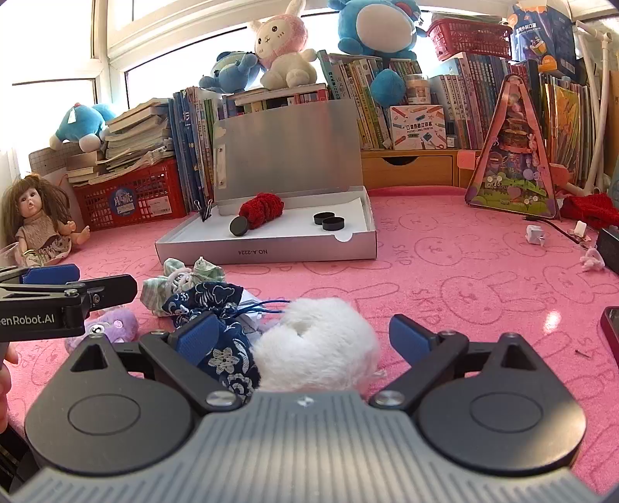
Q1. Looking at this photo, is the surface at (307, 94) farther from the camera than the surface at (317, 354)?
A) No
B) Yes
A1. B

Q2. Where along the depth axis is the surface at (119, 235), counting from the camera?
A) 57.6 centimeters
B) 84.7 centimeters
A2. A

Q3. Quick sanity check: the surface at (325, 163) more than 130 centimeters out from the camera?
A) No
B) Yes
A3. A

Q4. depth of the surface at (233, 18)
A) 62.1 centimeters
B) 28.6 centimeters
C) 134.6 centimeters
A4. A

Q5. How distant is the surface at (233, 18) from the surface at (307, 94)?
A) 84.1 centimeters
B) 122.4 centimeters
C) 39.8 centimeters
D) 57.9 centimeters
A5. C

